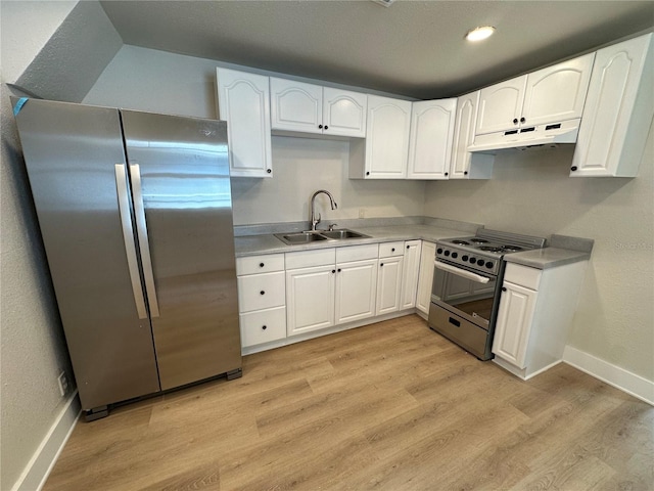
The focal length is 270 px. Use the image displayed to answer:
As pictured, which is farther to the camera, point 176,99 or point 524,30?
point 176,99

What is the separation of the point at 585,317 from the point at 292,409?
7.64 feet

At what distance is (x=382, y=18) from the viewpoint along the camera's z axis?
63.9 inches

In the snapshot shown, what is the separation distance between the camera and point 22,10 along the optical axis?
1.21m

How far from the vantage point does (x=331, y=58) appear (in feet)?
7.05

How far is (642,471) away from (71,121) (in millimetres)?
3362

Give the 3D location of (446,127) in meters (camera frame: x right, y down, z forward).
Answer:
(1.17, -1.16, 2.62)

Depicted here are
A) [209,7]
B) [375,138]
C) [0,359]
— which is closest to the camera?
[0,359]

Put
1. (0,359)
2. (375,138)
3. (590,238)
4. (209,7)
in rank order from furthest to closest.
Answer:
(375,138)
(590,238)
(209,7)
(0,359)

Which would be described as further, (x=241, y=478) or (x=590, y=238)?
(x=590, y=238)

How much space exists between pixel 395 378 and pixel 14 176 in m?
2.56

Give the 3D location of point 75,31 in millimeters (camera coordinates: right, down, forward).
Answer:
(-1349, -1147, 1428)

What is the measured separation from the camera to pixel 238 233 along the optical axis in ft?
8.27

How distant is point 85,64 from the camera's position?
1692 millimetres

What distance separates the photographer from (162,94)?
2.12 metres

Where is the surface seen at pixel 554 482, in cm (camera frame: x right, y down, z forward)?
(112, 116, 131)

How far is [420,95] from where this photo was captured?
9.92 feet

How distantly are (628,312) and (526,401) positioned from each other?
3.18 ft

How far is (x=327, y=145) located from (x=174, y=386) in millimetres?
2445

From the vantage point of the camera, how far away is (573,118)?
1.79m

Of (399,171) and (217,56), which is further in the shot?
(399,171)

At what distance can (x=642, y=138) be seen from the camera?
1692mm

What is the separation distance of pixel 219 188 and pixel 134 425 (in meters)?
1.51
